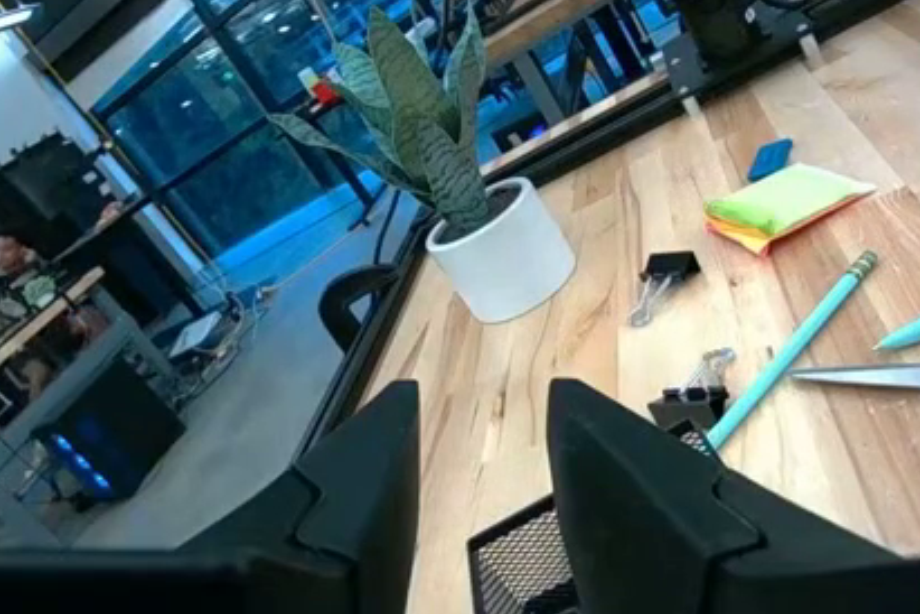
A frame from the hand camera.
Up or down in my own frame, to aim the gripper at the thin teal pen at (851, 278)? Down
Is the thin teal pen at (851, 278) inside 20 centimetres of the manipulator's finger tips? No
